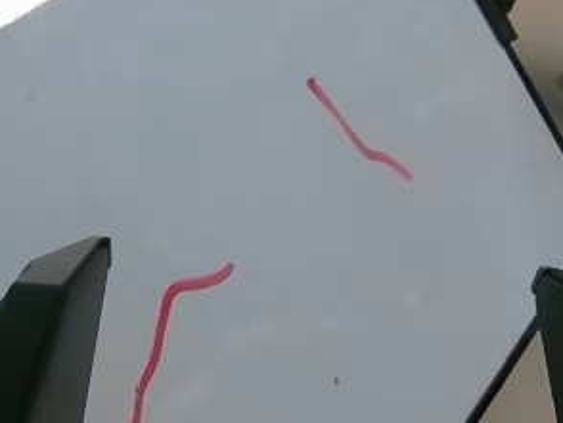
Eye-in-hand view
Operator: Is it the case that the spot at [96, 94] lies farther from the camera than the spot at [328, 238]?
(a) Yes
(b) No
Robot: (b)
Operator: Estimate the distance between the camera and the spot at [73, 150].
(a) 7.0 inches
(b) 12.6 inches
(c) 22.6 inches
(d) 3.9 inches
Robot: (a)
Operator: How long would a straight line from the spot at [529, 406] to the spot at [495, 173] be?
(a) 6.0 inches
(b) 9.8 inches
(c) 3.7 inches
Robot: (c)
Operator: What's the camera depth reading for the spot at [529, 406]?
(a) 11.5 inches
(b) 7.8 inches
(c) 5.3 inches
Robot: (a)
